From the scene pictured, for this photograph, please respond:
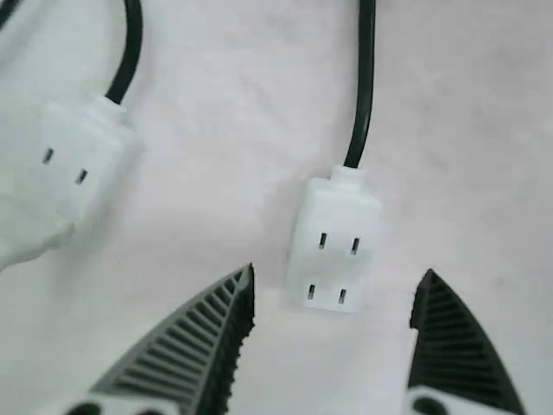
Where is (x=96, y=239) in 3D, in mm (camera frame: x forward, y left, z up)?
(163, 75, -12)

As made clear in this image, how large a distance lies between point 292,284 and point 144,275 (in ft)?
0.210

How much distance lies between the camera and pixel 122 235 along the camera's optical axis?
16.2 centimetres

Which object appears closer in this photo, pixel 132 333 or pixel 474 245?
pixel 474 245

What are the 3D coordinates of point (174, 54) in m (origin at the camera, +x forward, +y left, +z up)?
(0.132, 0.034, 0.052)

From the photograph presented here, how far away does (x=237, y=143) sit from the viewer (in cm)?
14.4

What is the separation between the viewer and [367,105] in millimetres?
132

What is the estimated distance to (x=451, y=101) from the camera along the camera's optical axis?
0.447ft

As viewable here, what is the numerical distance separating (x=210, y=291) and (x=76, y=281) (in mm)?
93

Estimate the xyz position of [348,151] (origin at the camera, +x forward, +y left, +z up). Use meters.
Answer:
(0.140, -0.026, 0.021)

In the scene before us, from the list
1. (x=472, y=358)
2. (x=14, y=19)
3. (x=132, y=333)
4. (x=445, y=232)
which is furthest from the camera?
(x=132, y=333)

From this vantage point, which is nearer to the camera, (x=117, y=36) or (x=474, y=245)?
(x=117, y=36)

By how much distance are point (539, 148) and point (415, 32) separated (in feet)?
0.210

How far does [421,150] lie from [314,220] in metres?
0.047

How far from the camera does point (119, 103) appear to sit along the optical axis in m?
0.132

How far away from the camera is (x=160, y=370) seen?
0.275 ft

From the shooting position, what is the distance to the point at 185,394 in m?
0.078

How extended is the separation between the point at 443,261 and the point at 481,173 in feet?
0.129

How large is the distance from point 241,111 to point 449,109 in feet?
0.240

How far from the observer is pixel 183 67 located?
134mm

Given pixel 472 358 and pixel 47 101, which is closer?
pixel 472 358

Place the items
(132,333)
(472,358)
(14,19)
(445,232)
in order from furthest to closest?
1. (132,333)
2. (445,232)
3. (14,19)
4. (472,358)

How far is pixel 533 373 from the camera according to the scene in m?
0.186
